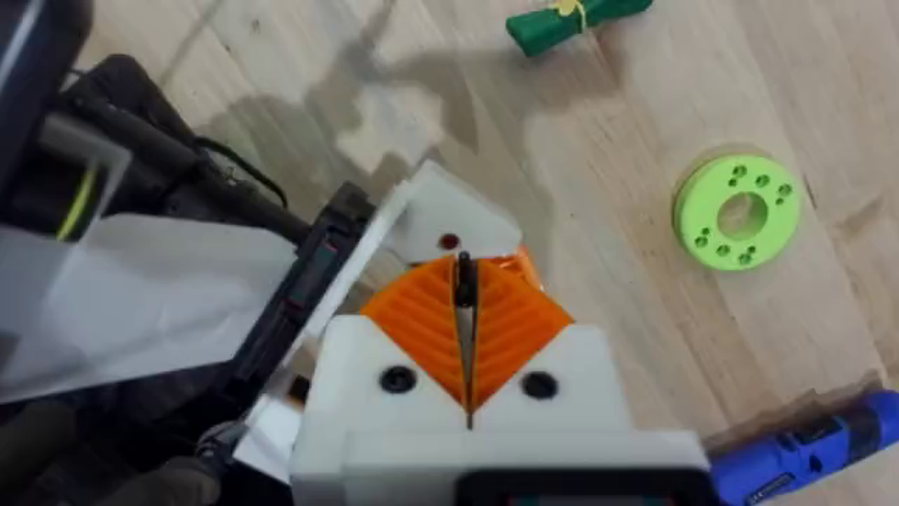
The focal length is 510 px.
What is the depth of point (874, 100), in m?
0.379
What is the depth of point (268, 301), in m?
0.211
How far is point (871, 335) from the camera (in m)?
0.435
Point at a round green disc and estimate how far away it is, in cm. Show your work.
Pixel: (738, 196)
Endpoints: (674, 212), (798, 212)
Size in pixels = 798 - 674 = 124 px
Physical size ~ 9.0 cm
Distance from the camera = focal length * physical size / size in pixels = 510 * 9.0 / 124 = 37.0 cm
